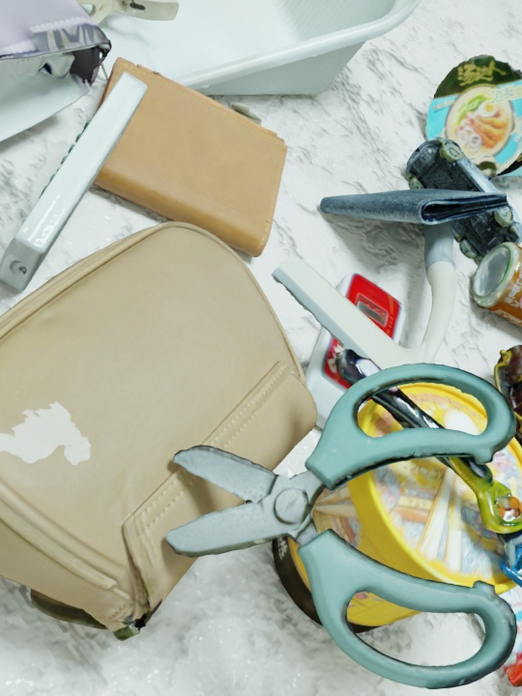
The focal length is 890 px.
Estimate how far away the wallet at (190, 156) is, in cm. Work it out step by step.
Opposite edges: (100, 100), (281, 182)
True span across the line of sight ≈ 13.4 cm
Apparent span = √((281 − 100)² + (182 − 100)²) = 199 px
Distance = focal length × true span ÷ apparent span = 890 × 13.4 ÷ 199 = 59.9 cm
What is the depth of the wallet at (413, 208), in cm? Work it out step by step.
Opposite edges: (319, 206), (507, 206)
True span across the line of sight ≈ 14.5 cm
Apparent span = 507 − 319 = 188 px
Distance = focal length × true span ÷ apparent span = 890 × 14.5 ÷ 188 = 68.6 cm
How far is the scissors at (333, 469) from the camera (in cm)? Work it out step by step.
Opposite edges: (178, 452), (501, 450)
True span across the line of sight ≈ 14.2 cm
Apparent span = √((501 − 178)² + (452 − 450)²) = 323 px
Distance = focal length × true span ÷ apparent span = 890 × 14.2 ÷ 323 = 39.1 cm
